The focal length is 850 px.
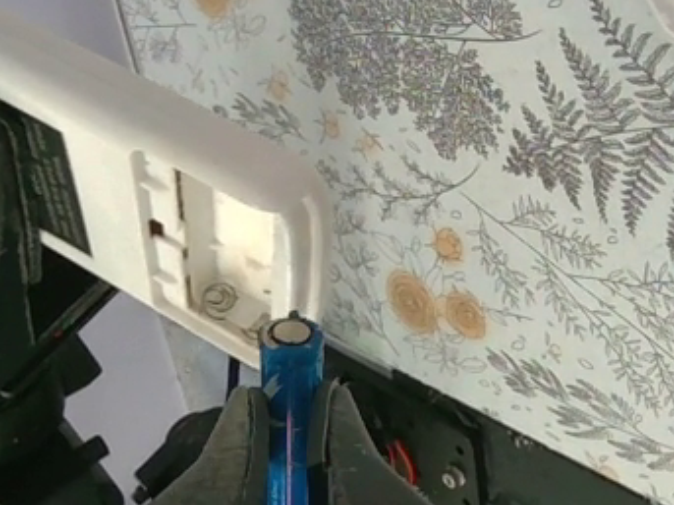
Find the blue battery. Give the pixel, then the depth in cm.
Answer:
[291,380], 13.3 cm

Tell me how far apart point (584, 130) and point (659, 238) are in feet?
0.16

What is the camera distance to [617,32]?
0.31 m

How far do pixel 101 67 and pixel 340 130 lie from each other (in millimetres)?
305

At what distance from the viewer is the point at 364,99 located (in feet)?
1.42

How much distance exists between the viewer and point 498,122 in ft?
1.21

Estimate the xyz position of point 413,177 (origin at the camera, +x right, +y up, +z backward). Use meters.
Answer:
(0.037, 0.037, -0.427)

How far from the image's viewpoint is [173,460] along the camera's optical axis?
0.47m

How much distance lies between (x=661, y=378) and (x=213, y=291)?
0.799 ft

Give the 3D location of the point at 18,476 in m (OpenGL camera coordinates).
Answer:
(-0.125, -0.087, -0.322)

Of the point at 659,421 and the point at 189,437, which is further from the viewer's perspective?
the point at 189,437

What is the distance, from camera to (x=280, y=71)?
47.9 cm

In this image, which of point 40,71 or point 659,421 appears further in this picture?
point 659,421

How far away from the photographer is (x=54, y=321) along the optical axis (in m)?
0.22

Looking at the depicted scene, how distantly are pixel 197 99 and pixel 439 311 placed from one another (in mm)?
227

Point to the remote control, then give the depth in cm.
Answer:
[69, 114], 15.4 cm

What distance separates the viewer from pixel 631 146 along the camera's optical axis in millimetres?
322

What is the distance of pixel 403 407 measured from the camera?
510mm
